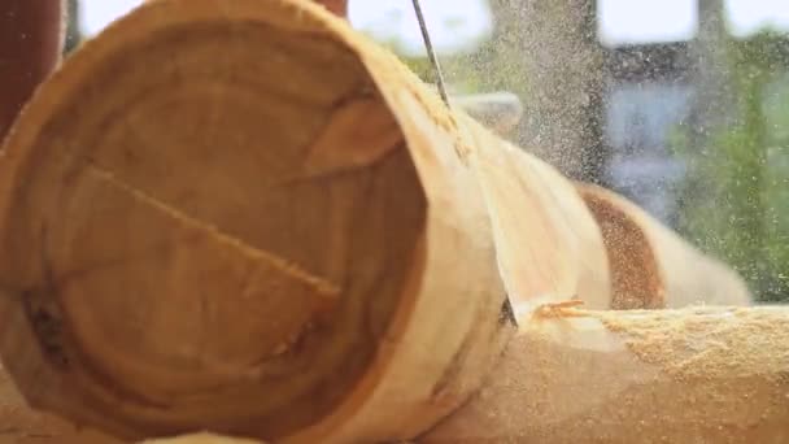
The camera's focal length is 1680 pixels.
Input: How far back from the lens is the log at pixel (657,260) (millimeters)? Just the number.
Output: 1780
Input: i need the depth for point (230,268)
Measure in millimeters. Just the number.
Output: 1222
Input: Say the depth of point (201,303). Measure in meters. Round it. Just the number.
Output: 1.23
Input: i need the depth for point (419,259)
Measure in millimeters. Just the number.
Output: 1191
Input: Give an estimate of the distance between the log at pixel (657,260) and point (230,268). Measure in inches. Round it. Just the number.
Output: 27
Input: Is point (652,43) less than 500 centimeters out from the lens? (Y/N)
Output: Y
